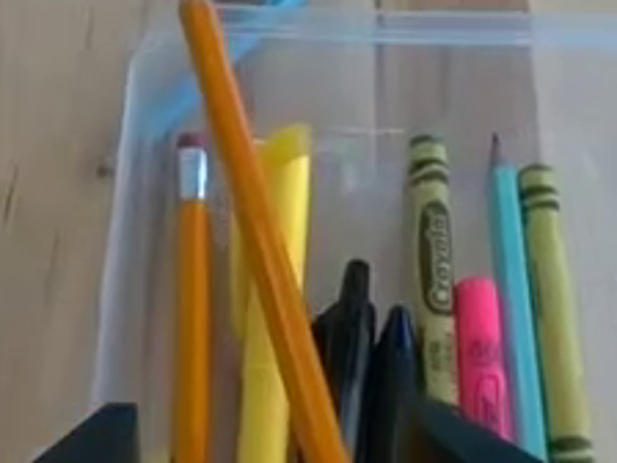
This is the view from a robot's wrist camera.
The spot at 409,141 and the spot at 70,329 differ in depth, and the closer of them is the spot at 70,329.
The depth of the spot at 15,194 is 20.8 centimeters.
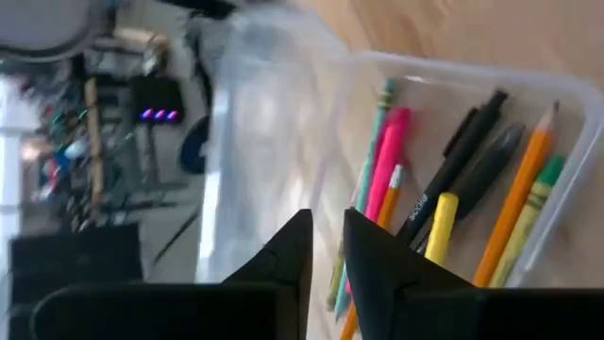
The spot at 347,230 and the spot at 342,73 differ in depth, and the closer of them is the spot at 347,230.
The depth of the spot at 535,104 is 13.6 centimeters.
